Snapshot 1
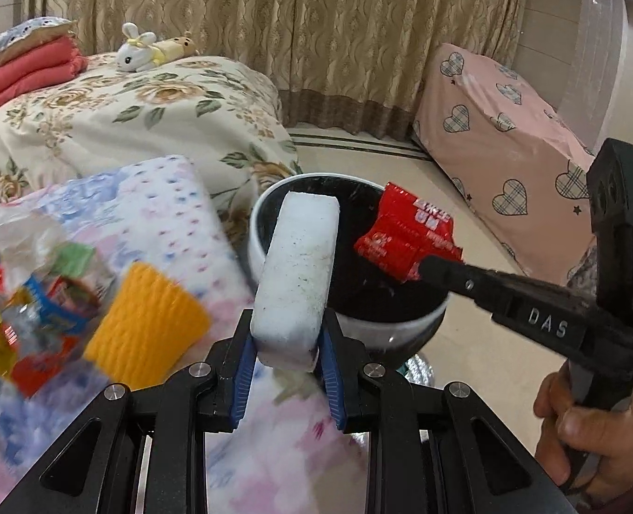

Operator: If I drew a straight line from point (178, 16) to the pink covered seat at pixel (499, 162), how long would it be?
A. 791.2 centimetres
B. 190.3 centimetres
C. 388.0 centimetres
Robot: B.
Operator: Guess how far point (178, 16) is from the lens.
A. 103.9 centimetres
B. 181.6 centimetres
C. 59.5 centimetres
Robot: A.
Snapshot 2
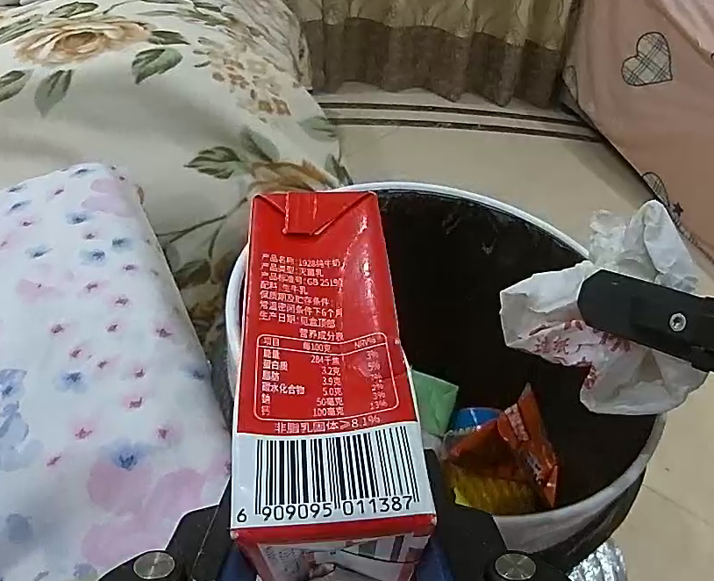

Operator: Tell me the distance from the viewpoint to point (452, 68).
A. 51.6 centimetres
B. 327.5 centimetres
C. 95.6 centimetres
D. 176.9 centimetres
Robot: D.
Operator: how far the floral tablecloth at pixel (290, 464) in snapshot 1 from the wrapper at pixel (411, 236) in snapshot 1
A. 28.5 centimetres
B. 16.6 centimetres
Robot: B.
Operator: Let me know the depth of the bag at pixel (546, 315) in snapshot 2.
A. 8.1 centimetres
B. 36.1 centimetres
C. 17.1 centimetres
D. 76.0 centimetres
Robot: C.
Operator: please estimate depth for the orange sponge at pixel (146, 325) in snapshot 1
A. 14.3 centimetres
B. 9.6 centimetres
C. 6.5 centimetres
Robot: A.
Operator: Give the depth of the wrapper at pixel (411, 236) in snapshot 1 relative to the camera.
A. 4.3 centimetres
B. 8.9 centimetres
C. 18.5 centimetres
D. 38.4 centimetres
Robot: C.
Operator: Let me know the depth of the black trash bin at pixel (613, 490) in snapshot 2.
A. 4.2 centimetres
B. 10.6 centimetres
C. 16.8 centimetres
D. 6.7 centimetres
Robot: C.
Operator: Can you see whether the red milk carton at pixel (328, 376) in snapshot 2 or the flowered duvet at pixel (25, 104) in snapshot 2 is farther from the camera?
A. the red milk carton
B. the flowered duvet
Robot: B.
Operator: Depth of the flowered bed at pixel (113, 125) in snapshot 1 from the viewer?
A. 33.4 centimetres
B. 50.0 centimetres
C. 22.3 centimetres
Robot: B.
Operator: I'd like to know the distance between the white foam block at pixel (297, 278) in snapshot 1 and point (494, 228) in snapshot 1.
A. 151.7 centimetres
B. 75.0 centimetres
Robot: A.
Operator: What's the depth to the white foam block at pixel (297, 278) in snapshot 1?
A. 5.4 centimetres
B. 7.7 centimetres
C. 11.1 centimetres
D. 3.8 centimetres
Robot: C.
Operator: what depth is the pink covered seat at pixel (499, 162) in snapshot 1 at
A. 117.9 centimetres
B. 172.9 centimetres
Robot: A.
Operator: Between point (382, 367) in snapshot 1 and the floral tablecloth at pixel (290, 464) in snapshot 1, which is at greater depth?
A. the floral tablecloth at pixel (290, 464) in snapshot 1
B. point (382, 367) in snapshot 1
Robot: A.
